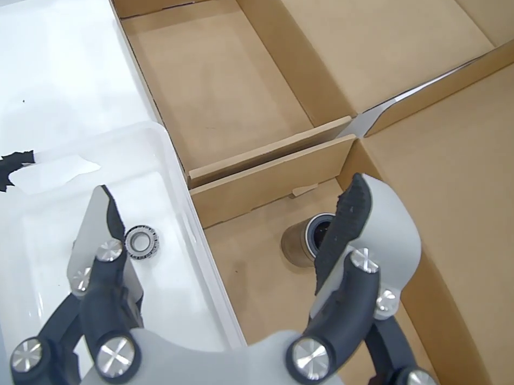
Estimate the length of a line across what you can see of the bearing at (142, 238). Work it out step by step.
Actual size ≈ 3.6 cm
Endpoints: (142, 225), (142, 259)
Size in pixels = 259 − 225 = 34 px
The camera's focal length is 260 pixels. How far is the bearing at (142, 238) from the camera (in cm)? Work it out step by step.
Depth = focal length × actual size ÷ size in pixels = 260 × 3.6 ÷ 34 = 27.5 cm
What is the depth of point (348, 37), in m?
0.324
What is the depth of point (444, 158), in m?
0.247
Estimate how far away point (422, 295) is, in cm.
26.4
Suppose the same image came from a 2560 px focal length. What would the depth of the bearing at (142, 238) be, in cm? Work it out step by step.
Depth = focal length × actual size ÷ size in pixels = 2560 × 3.6 ÷ 34 = 271.1 cm
